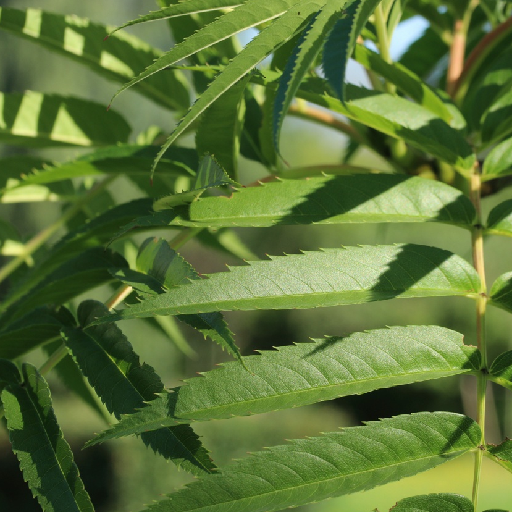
Which is the more faraway one, the green stem near (9,267) or the green leaflet near (306,376)?
green stem
From the camera's point of view, which is nearer: point (184,160) or point (297,467)?
point (297,467)
the camera and point (368,281) less than 10 cm apart? True or false?
false
